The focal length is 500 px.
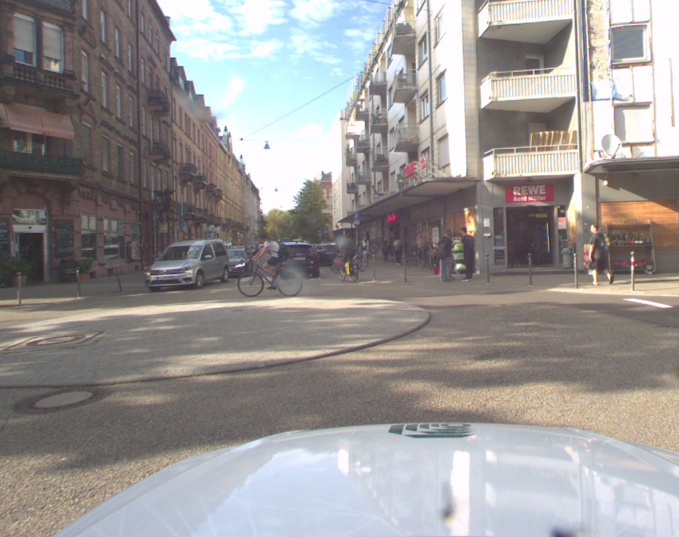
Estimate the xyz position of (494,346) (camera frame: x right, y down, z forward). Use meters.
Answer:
(2.12, 1.02, 6.54)

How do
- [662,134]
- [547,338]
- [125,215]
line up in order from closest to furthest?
[547,338] → [662,134] → [125,215]

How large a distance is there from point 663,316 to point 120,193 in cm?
2939

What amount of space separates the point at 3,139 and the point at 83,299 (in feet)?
29.5

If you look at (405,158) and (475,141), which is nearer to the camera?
(475,141)

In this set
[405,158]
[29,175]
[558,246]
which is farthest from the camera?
[405,158]

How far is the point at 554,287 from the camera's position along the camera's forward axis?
1323 centimetres

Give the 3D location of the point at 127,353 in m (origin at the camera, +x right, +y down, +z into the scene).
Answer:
(-2.65, 1.07, 7.16)

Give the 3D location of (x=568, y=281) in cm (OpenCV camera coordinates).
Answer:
(691, 41, 1411)

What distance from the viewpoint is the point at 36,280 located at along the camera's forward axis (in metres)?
24.7

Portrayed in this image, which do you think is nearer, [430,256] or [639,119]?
[639,119]

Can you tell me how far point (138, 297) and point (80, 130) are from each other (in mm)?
12465

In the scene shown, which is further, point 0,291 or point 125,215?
point 125,215

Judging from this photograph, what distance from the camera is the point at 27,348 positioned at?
26.6 ft

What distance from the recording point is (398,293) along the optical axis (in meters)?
13.8

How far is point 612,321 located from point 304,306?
6.03m

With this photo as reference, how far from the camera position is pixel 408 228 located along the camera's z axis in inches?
1226

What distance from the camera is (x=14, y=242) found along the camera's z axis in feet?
73.9

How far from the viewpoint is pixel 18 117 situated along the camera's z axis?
22136 millimetres

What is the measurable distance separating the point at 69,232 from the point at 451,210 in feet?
55.0

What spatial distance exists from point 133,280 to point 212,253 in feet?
23.3

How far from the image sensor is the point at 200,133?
190ft

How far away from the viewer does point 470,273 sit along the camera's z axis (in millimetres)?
16549
